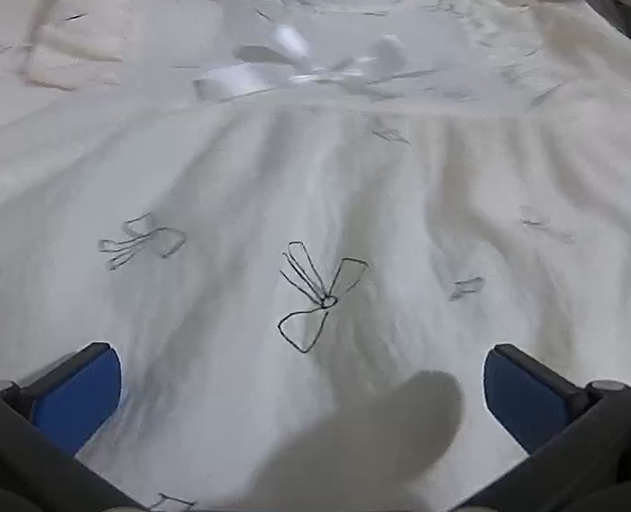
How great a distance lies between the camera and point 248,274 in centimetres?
18.8

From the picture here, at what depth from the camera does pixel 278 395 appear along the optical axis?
161 mm

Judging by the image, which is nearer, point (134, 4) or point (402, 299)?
point (402, 299)

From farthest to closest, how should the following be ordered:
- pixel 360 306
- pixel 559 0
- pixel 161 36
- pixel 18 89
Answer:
pixel 559 0
pixel 161 36
pixel 18 89
pixel 360 306

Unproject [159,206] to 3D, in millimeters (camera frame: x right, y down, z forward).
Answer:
(-53, -17, 200)

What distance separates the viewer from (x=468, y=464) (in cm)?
15.6

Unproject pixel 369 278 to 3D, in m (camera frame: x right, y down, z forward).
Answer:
(0.018, 0.007, 0.196)

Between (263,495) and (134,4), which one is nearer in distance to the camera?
(263,495)

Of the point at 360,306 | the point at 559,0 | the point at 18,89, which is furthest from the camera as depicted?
the point at 559,0

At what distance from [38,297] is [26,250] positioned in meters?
0.020

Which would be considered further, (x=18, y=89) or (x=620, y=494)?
(x=18, y=89)

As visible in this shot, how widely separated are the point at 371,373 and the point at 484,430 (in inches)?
1.47

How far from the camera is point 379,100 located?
0.269 metres

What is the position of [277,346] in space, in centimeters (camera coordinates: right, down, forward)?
(-1.1, 2.6, 17.2)

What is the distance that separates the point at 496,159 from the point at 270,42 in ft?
0.426

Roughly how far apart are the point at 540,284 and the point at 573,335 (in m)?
0.024

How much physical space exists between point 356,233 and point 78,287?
3.75 inches

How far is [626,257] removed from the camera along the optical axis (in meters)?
0.231

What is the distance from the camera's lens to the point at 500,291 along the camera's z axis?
0.202 meters

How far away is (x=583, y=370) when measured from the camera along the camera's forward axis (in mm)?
186

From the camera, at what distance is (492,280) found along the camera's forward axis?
206mm

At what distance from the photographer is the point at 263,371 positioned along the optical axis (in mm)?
166

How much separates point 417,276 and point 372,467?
2.82 inches
